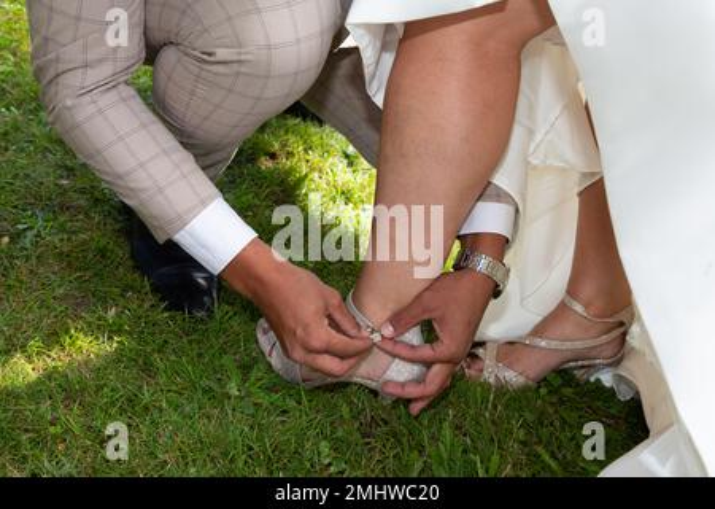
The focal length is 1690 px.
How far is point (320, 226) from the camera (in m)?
2.574
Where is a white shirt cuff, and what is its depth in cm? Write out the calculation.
Pixel: (215, 236)
Edge pixels: (185, 250), (243, 221)
Size in pixels = √((243 − 185)² + (250 − 221)²) = 65 px
True size ≈ 7.9 cm
Depth = focal length × true size / size in pixels = 1690 × 7.9 / 65 = 205.4 cm
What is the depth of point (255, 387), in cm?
220.8
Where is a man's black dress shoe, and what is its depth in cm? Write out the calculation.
Pixel: (172, 272)
Edge pixels: (127, 212), (212, 310)
Size in pixels = √((212 − 127)² + (310 − 212)²) = 130 px
True size ≈ 18.1 cm
Depth = focal length × true size / size in pixels = 1690 × 18.1 / 130 = 235.3 cm
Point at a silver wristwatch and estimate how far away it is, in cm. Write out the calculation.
Pixel: (483, 268)
Edge pixels: (459, 252), (506, 282)
Size in pixels = √((506 − 459)² + (282 − 252)²) = 56 px
True size ≈ 7.0 cm
Depth = focal length × true size / size in pixels = 1690 × 7.0 / 56 = 211.2 cm
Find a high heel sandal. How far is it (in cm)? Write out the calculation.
Pixel: (323, 380)
Edge pixels: (261, 350), (425, 368)
Size in pixels = √((425 − 261)² + (368 − 350)²) = 165 px
True size ≈ 21.6 cm
Depth = focal length × true size / size in pixels = 1690 × 21.6 / 165 = 221.2 cm
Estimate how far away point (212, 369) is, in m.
2.235
